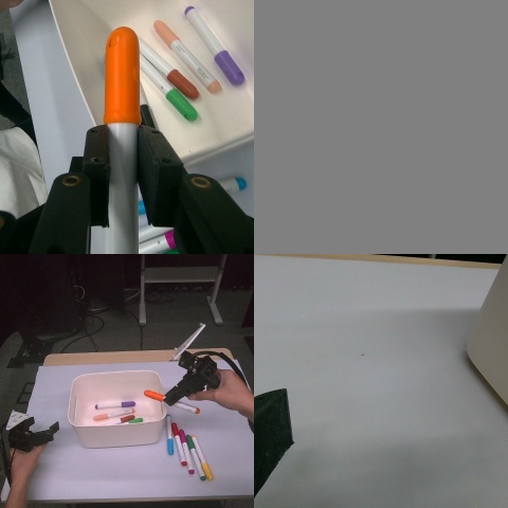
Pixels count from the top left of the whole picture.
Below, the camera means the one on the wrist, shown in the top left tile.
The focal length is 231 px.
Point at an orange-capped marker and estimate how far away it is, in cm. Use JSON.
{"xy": [121, 79], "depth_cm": 10.4}
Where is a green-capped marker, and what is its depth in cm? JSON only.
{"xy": [173, 92], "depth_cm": 28.9}
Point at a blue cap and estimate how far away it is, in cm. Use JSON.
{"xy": [241, 183], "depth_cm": 25.1}
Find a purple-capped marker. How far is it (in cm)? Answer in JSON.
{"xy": [214, 44], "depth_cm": 29.4}
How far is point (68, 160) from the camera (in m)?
0.34
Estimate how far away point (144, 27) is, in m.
0.35
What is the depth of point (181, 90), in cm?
29.3
